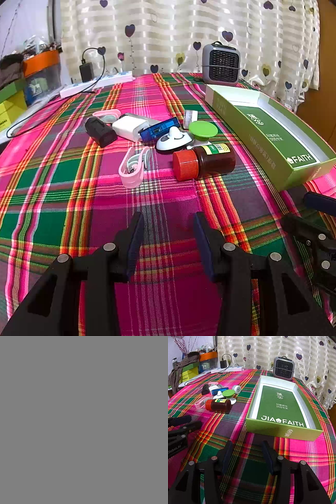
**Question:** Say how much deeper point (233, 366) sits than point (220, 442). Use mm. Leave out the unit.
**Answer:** 360

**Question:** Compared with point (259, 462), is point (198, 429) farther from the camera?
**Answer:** Yes

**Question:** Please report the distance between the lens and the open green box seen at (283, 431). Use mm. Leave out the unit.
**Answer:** 123

